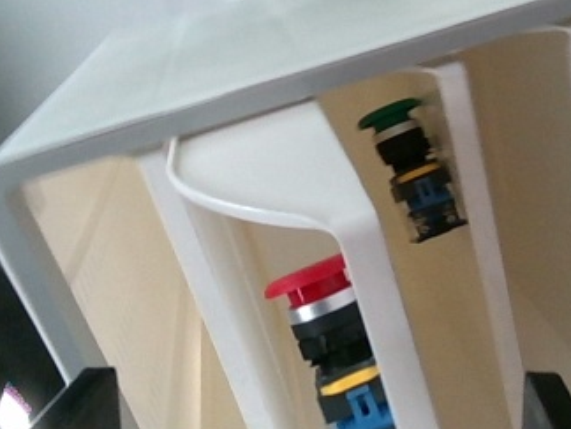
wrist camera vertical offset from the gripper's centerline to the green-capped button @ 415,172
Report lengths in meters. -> 0.031 m up
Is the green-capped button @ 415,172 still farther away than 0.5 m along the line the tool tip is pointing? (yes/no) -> No
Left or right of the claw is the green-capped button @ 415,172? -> Right
